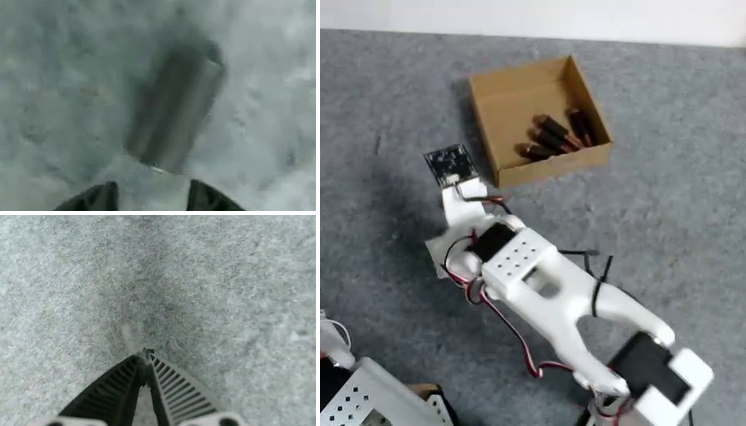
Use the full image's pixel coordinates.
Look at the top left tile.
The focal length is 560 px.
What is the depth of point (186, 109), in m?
0.156
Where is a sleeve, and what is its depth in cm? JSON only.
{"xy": [173, 109], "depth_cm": 15.6}
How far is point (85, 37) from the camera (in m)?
0.174
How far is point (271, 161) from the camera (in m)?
0.161
